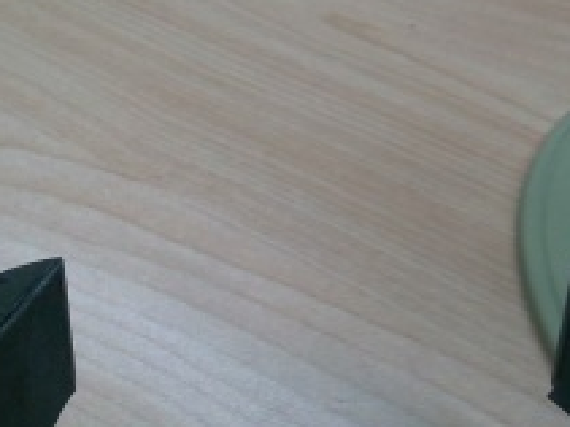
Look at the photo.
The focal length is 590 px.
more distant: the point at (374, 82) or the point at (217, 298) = point at (374, 82)
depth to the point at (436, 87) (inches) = 7.6
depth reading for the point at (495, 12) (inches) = 8.5
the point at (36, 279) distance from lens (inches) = 3.2
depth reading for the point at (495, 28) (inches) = 8.3
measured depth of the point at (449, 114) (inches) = 7.3
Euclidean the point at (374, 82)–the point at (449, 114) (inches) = 1.0
